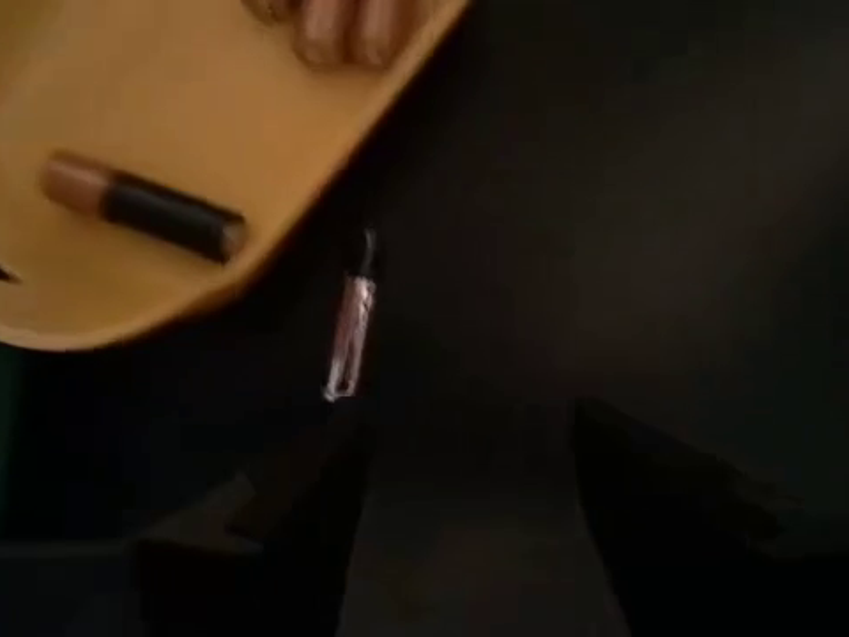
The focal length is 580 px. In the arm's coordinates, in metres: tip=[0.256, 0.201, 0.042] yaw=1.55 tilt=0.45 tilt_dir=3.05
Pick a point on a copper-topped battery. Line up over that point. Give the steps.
Copper-topped battery: at (89, 186)
Where the gripper would land: (442, 412)
Gap right in the picture: about -0.085 m
Gap up in the picture: about 0.054 m
Picture right, in the arm's axes = (cos(yaw), sin(yaw)) = (cos(1.55), sin(1.55)) = (0.021, 1.000)
Picture up, in the arm's axes = (-sin(yaw), cos(yaw)) = (-1.000, 0.021)
Move = gap right * picture right + gap up * picture up = -0.085 * (0.021, 1.000) + 0.054 * (-1.000, 0.021) = (-0.056, -0.084) m
New position = tip + move = (0.256, 0.201) + (-0.056, -0.084) = (0.200, 0.117) m
Distance to move = sqrt((-0.056)^2 + (-0.084)^2) = 0.101 m
Lined up before the move (within 0.02 m)? 0.101 >= 0.02, so no
